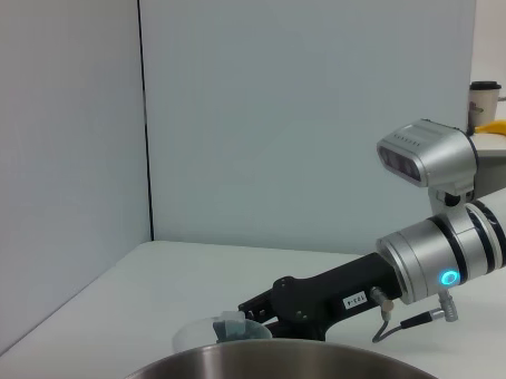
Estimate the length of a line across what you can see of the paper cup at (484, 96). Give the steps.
Actual size ≈ 11.4 cm
Opposite edges: (483, 123), (485, 81)
Size in pixels = √((485 − 483)² + (123 − 81)²) = 42 px
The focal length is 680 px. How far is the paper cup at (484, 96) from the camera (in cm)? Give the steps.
Depth = focal length × actual size ÷ size in pixels = 680 × 11.4 ÷ 42 = 184.6 cm
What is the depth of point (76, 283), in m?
0.75
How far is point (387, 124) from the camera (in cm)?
79.8
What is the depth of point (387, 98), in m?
0.79
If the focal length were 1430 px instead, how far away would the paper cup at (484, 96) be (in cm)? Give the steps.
Depth = focal length × actual size ÷ size in pixels = 1430 × 11.4 ÷ 42 = 388.1 cm
